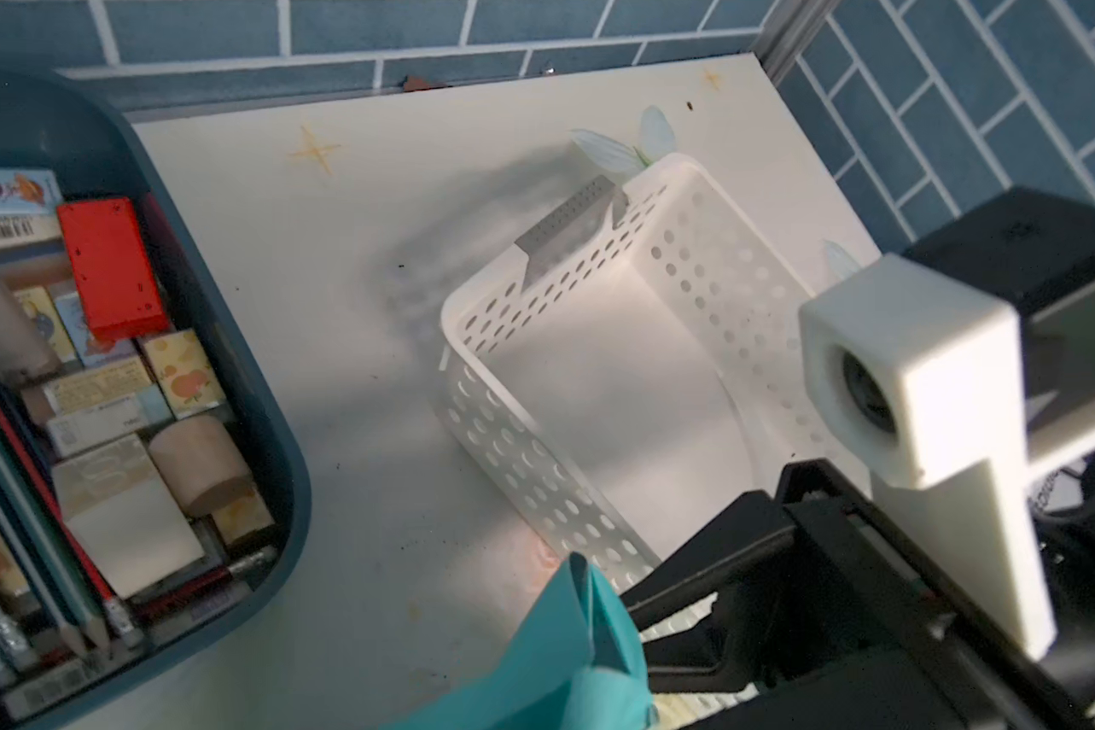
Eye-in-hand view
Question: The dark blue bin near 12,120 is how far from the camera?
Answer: It's about 248 mm away.

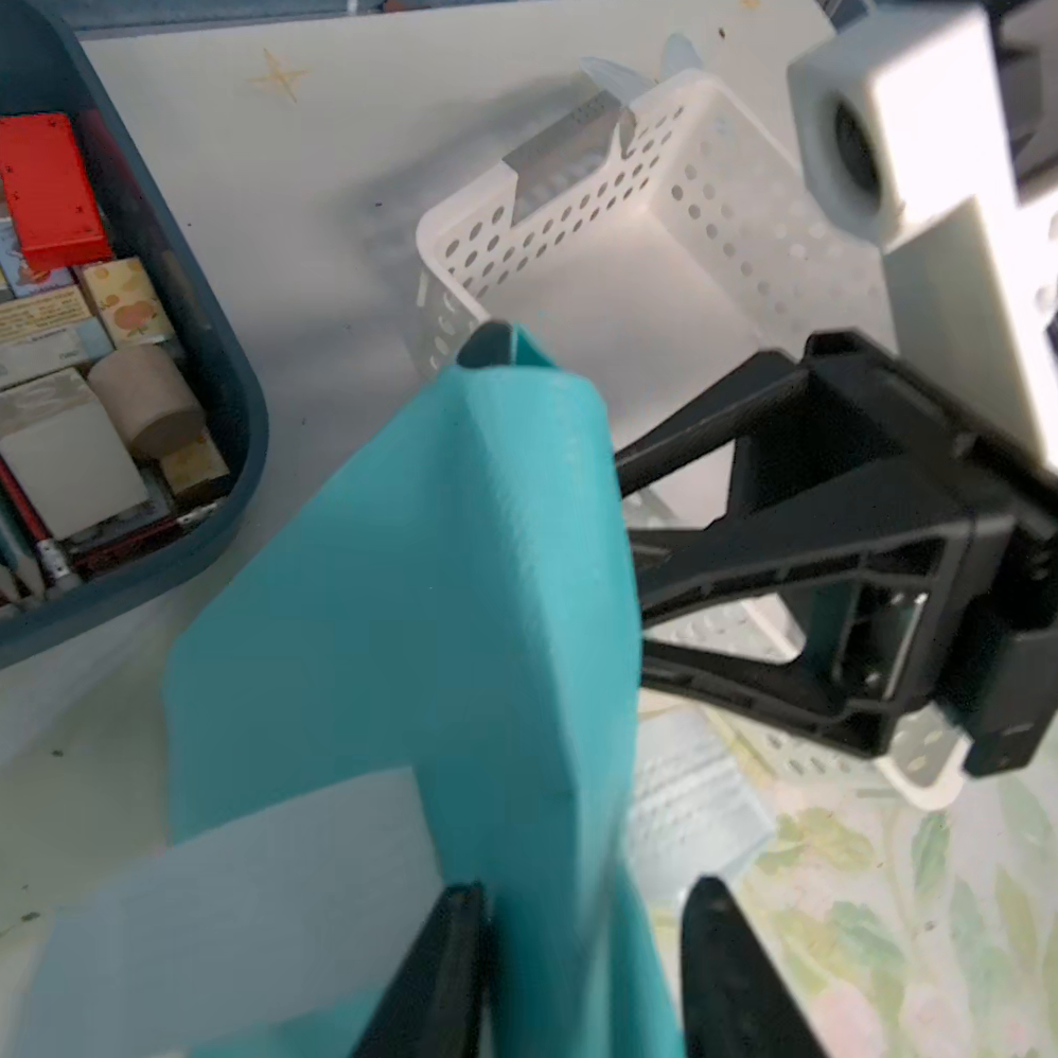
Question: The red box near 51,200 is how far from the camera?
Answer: It's about 284 mm away.

